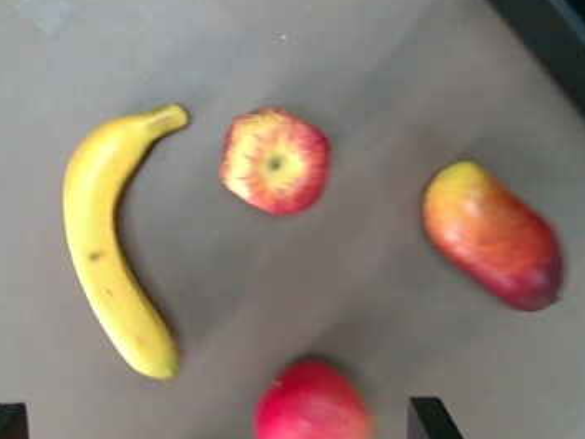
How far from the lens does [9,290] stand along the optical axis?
0.449 meters

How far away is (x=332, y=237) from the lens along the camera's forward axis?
467mm

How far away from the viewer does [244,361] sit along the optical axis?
48.1cm

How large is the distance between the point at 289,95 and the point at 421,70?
0.095 m

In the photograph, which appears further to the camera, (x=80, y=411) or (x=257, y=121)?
(x=80, y=411)

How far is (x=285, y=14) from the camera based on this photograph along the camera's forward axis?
16.84 inches

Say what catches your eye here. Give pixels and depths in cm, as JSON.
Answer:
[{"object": "apple", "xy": [274, 163], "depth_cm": 38.9}]

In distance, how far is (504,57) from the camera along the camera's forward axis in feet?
1.484

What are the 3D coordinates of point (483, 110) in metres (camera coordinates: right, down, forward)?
(0.136, -0.079, 0.459)

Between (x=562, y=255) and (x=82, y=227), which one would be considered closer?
(x=82, y=227)

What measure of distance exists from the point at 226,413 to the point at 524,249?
9.63 inches

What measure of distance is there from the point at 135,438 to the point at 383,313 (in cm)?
20.7

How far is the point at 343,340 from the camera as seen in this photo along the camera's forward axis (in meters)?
0.486

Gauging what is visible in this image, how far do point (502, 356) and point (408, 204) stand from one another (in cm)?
14.3

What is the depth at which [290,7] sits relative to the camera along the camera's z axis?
427mm

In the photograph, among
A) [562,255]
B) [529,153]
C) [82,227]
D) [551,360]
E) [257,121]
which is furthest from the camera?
[551,360]

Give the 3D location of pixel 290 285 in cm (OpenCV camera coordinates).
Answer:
(-0.2, 4.7, 47.2)

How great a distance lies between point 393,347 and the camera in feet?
1.615
